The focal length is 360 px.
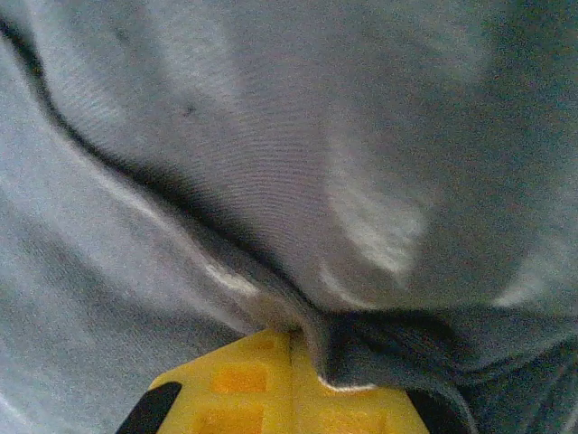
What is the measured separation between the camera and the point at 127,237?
0.090m

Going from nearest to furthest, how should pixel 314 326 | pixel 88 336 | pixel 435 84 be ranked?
pixel 435 84 → pixel 314 326 → pixel 88 336

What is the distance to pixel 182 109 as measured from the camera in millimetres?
69

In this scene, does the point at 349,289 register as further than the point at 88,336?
No

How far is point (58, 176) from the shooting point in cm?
8.9

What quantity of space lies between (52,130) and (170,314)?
0.054 metres

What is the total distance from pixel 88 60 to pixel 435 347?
0.091 metres

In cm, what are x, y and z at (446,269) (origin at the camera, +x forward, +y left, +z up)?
(6.5, -2.9, -1.0)

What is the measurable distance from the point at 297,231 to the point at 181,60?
0.128ft

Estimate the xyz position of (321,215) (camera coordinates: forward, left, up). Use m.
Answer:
(0.069, -0.007, 0.000)

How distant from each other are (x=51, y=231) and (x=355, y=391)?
0.092 meters

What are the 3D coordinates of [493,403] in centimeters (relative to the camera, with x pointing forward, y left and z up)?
(7.6, -4.4, -4.0)

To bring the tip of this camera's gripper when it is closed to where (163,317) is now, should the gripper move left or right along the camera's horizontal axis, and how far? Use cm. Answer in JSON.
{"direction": "left", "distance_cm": 3.6}

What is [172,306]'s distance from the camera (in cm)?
9.7

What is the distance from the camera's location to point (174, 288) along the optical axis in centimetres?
9.3

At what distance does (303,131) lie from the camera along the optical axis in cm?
6.3

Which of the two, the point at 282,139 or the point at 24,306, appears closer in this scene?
the point at 282,139

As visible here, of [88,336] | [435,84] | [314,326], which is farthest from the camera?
[88,336]

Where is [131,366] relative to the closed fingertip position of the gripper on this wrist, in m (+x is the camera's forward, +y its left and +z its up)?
(0.012, 0.048, -0.011)

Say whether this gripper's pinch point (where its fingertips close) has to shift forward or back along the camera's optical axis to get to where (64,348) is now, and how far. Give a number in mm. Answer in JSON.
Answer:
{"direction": "forward", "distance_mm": 20}

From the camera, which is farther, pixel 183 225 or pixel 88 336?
pixel 88 336

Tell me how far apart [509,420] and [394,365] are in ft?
0.101

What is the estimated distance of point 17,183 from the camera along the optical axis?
96mm

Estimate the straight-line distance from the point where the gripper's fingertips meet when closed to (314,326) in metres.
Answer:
0.021

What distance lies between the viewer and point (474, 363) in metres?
0.070

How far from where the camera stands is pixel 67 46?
7.0cm
